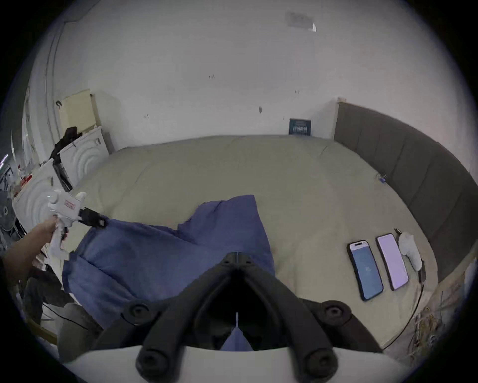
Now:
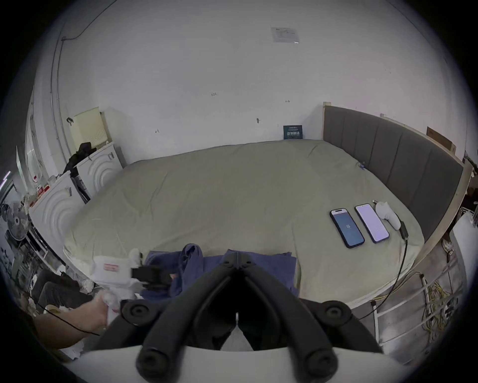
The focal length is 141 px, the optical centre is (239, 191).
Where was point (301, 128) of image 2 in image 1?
[309, 124]
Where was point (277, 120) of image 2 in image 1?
[283, 112]
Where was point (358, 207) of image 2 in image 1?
[380, 239]
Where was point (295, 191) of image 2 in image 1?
[302, 208]
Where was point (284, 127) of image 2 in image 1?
[291, 120]
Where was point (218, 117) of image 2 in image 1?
[215, 103]
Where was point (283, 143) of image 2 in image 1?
[289, 138]
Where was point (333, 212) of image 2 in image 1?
[352, 247]
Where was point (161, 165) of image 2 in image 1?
[145, 155]
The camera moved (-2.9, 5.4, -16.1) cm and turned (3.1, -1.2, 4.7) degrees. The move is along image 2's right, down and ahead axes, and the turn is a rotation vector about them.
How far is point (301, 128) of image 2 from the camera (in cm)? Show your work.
Match in image 1: (309, 124)
Lens distortion: too large to triangulate
Depth ≈ 111.1 cm
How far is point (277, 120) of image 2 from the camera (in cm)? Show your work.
Match in image 1: (283, 112)
Lens distortion: too large to triangulate
Depth ≈ 109.3 cm
